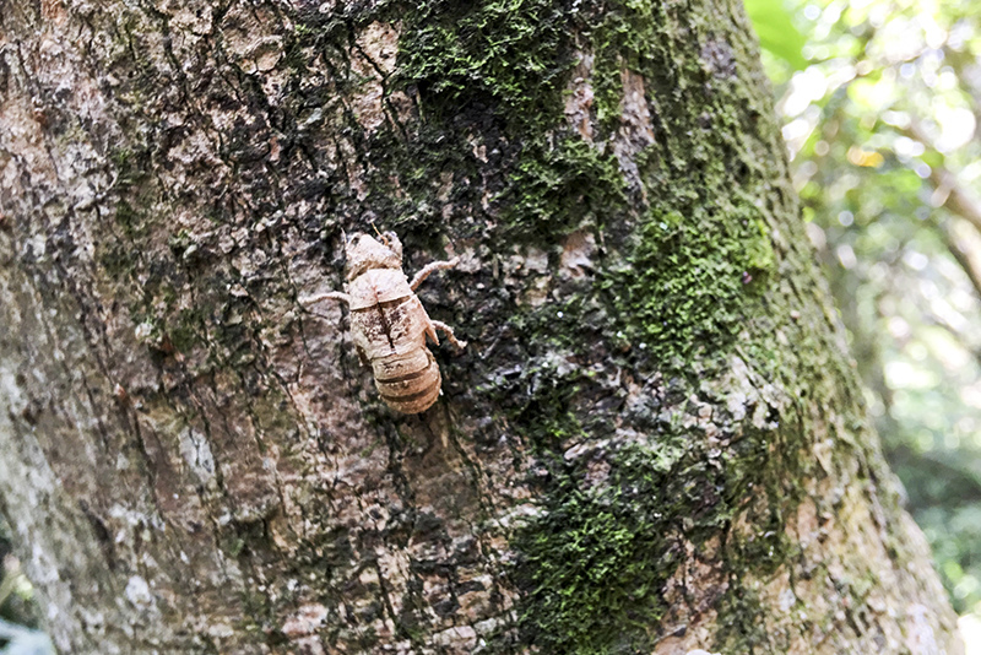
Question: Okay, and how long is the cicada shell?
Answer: approximately 3.2 cm

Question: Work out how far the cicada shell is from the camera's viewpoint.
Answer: approximately 12.1 cm

